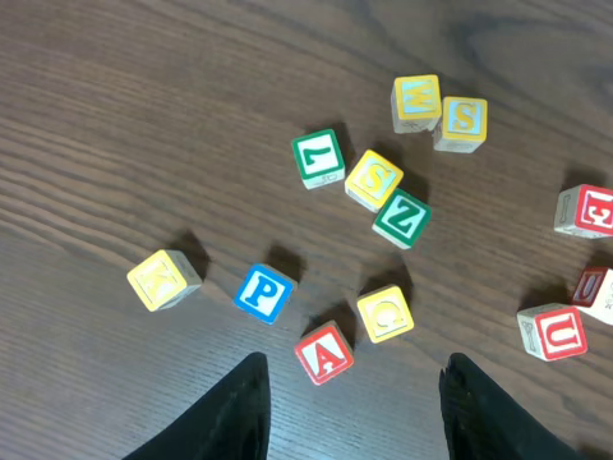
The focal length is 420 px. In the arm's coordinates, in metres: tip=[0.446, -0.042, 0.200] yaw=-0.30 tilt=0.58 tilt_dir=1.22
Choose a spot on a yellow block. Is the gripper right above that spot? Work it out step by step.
Yellow block: pixel (382, 306)
Going straight down, the gripper lands at: (341, 311)
Error right in the picture ≈ 0.026 m
Error up in the picture ≈ 0.006 m
Picture right, in the arm's axes = (cos(yaw), sin(yaw)) = (cos(-0.30), sin(-0.30)) = (0.955, -0.296)
Picture up, in the arm's axes = (-sin(yaw), cos(yaw)) = (0.296, 0.955)
Move = error right × picture right + error up × picture up = 0.026 × (0.955, -0.296) + 0.006 × (0.296, 0.955) = (0.027, -0.002) m
Goal = tip + move = (0.446, -0.042) + (0.027, -0.002) = (0.473, -0.044) m
Length of the move = √(0.027² + (-0.002)²) = 0.027 m
Lined up (within 0.02 m)? 0.027 ≥ 0.02, so no
